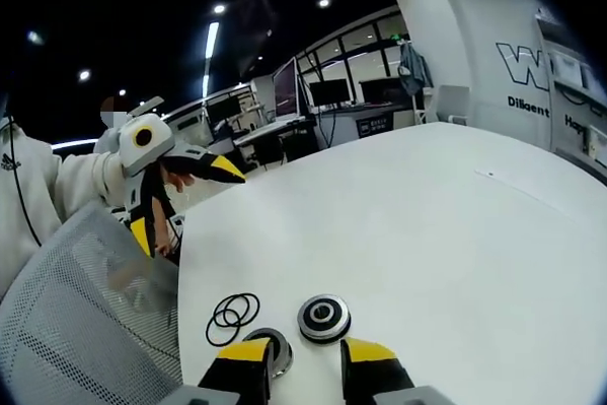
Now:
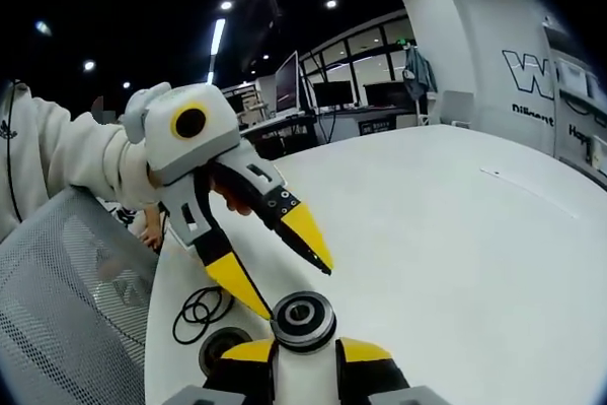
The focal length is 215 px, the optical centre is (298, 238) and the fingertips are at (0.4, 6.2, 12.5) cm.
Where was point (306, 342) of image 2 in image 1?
[328, 336]
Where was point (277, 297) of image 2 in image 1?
[299, 300]
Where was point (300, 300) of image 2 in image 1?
[322, 302]
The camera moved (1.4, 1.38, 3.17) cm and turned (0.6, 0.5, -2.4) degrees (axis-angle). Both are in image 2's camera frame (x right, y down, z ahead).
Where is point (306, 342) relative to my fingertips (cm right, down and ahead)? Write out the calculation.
Same point in image 1: (328, 336)
Lens distortion: too large to triangulate
Depth by eye ≈ 11.8 cm
Right of the camera ≈ 0.5 cm
Down from the camera ≈ 6.2 cm
From the fingertips = (right, down, depth) - fingertips = (0.5, 6.2, 11.8) - (0.4, 6.2, 12.5) = (0.1, 0.0, -0.7) cm
Between the fingers? yes
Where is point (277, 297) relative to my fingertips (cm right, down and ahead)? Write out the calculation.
Same point in image 1: (299, 300)
Lens distortion: too large to triangulate
Depth by eye ≈ 17.3 cm
Right of the camera ≈ -1.8 cm
Down from the camera ≈ 4.9 cm
From the fingertips = (right, down, depth) - fingertips = (-1.8, 4.9, 17.3) - (0.4, 6.2, 12.5) = (-2.2, -1.3, 4.8) cm
Between the fingers? no
